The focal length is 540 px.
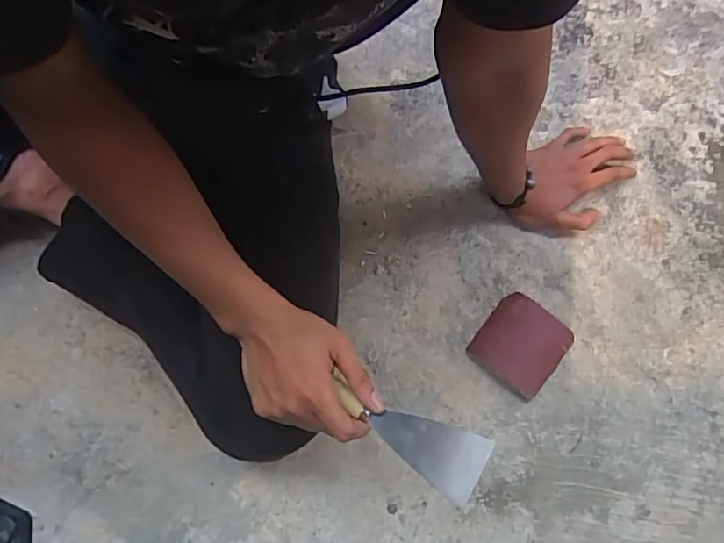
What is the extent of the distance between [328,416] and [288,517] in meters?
0.22

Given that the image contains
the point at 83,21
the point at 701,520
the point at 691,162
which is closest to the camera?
the point at 83,21

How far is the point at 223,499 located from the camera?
0.62 meters

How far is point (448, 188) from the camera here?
70.2cm

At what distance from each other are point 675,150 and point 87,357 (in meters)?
0.79

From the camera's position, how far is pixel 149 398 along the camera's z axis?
25.68 inches

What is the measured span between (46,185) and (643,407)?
0.75m

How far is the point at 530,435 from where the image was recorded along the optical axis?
623 mm

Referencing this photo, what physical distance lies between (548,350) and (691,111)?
387mm

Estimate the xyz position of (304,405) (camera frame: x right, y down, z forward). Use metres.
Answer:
(-0.048, 0.115, 0.461)

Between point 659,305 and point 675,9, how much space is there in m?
0.43

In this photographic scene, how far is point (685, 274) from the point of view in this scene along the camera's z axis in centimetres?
65.9

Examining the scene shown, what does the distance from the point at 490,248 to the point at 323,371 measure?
1.018 feet

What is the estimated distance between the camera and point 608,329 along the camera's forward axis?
2.120 feet

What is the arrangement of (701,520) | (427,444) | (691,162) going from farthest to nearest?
(691,162) > (701,520) > (427,444)

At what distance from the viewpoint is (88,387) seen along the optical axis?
0.66 m

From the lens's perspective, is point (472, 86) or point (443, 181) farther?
point (443, 181)

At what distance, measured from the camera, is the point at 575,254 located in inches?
26.53

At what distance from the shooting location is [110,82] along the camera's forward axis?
433 millimetres

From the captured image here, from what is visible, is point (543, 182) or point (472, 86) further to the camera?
point (543, 182)

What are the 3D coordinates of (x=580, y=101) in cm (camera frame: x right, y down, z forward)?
(29.5, -23.0, 72.0)

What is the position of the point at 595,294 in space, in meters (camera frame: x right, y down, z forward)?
(0.290, 0.028, 0.658)
